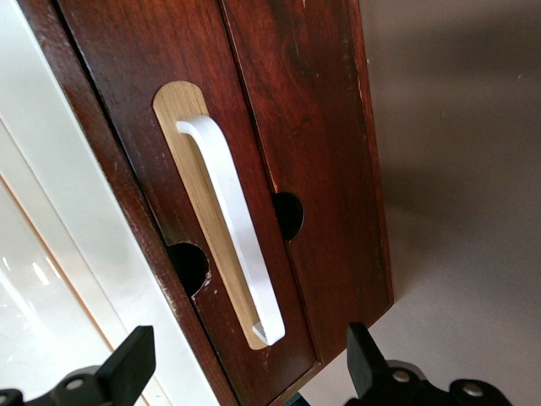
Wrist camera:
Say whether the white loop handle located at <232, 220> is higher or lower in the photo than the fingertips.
higher

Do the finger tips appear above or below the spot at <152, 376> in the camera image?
above

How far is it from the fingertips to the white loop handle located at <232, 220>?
approximately 2.1 in

